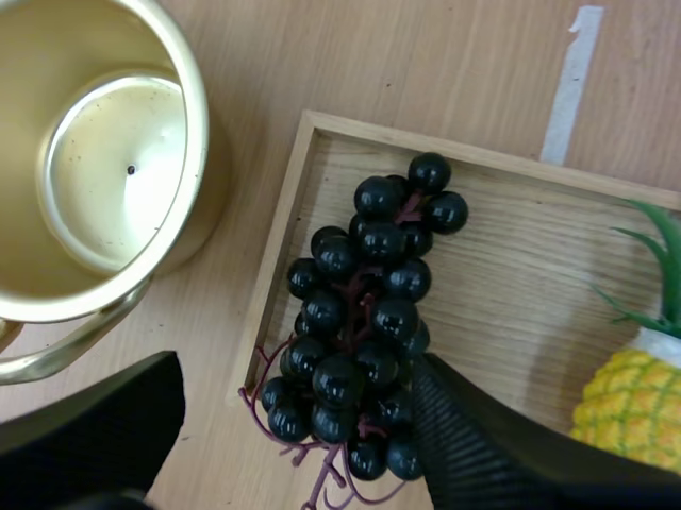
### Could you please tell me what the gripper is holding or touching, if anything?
The gripper's right finger appears to be against or just over the bunch of dark grapes, but the grapes don't look clearly gripped.

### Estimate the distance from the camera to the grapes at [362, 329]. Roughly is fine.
About 187 millimeters from the camera.

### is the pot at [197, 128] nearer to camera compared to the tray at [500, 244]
Yes

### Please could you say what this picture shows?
It shows a robot gripper's view of black grapes and a pineapple in a wooden tray, beside a gold-coloured pot.

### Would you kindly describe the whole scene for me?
A shallow wooden tray sits on a wood-grain surface, with a bunch of shiny black grapes lying over its left side and a yellow toy-like pineapple with green leaves at the right. A gold-coloured pot with a handle stands at the upper left, and a pale strip of tape is stuck to the surface near the top. Two dark gripper fingers reach in from the bottom of the view.

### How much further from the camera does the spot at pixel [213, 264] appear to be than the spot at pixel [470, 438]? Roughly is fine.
170 millimeters behind.

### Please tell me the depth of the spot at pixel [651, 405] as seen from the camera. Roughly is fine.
Somewhere near 149 millimeters.

